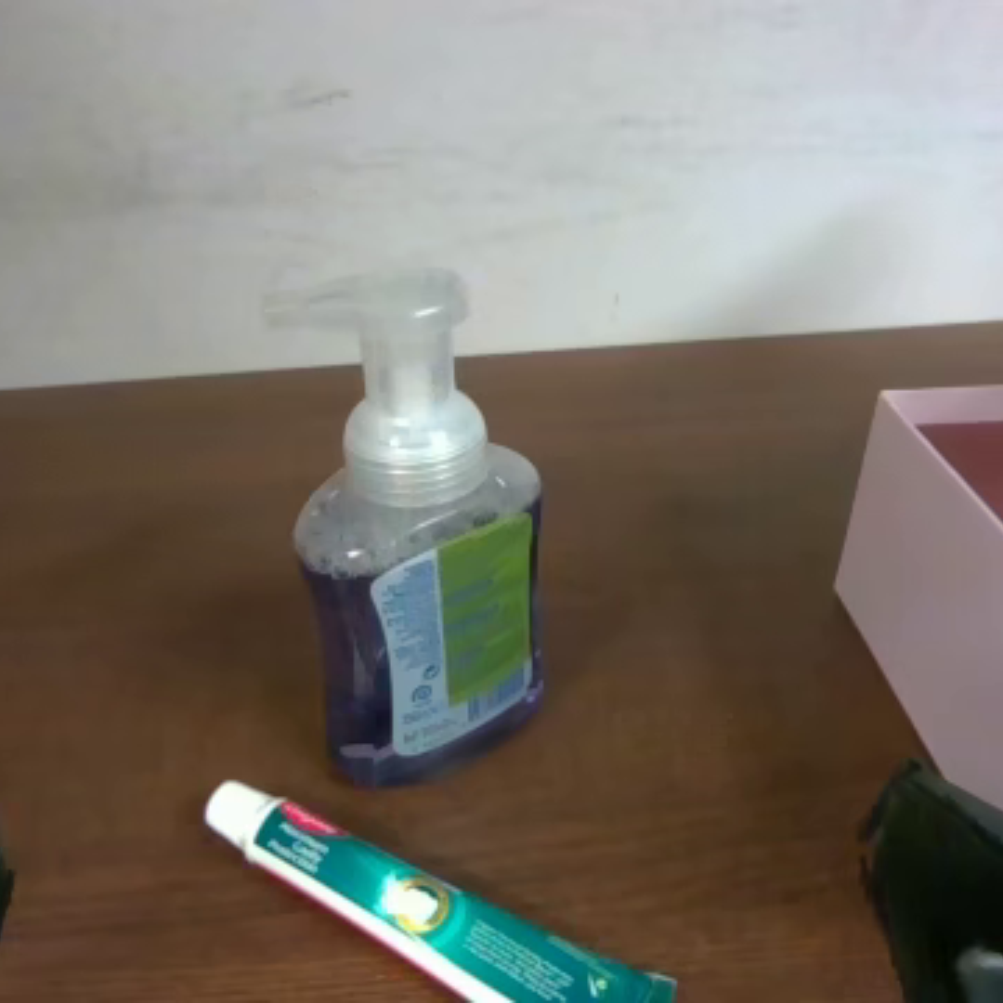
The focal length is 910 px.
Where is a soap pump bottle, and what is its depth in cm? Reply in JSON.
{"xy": [422, 519], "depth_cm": 25.6}
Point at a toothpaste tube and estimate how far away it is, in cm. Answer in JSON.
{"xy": [438, 931], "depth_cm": 24.4}
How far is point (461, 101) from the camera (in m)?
0.54
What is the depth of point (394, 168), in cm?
55.2
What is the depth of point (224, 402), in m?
0.58
